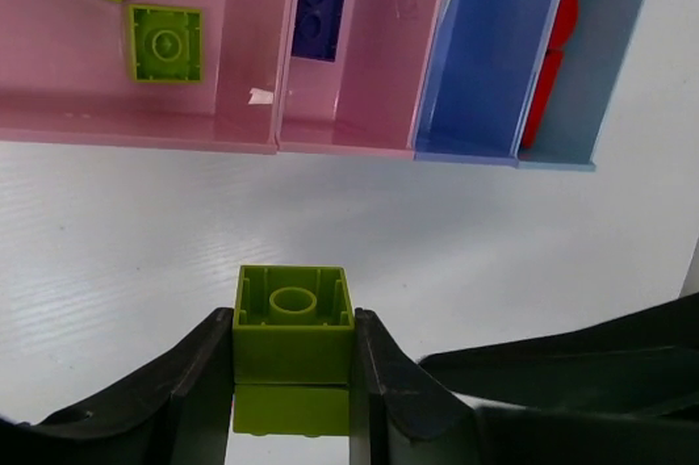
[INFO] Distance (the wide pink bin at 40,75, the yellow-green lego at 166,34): 59 millimeters
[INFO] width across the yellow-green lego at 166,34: 32 millimeters
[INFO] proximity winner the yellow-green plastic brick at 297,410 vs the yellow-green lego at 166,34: the yellow-green plastic brick
